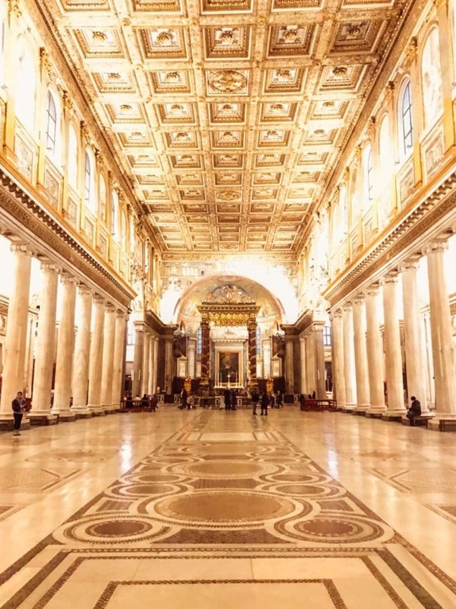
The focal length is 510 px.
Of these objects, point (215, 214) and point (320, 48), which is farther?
point (215, 214)

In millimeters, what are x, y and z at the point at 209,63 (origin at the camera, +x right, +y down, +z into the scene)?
(-621, -7961, 16786)

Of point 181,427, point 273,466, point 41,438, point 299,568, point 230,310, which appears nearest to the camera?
point 299,568

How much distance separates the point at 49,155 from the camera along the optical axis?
50.4 feet

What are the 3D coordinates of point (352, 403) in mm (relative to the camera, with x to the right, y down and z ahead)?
(5483, 4356, 22205)

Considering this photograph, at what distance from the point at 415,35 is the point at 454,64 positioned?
3.07 metres

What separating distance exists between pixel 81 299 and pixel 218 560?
17.6 meters

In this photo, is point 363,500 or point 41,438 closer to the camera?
point 363,500

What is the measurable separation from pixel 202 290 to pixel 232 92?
73.0ft

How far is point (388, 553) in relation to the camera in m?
3.25

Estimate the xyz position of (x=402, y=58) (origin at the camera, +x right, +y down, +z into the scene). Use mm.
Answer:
(5327, -7527, 15612)

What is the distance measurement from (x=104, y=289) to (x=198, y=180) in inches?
343

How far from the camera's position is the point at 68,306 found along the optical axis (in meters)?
17.4

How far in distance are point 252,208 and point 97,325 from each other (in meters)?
13.4

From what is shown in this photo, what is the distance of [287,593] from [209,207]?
2851cm

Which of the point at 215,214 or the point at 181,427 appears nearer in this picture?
the point at 181,427

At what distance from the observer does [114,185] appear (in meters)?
24.1

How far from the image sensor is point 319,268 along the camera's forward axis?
1140 inches

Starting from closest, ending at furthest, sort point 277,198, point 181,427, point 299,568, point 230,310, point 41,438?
1. point 299,568
2. point 41,438
3. point 181,427
4. point 277,198
5. point 230,310

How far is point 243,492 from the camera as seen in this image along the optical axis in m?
5.12

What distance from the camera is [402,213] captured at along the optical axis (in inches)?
581

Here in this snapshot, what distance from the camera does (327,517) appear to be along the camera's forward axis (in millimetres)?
4123

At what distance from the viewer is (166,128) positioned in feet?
69.4
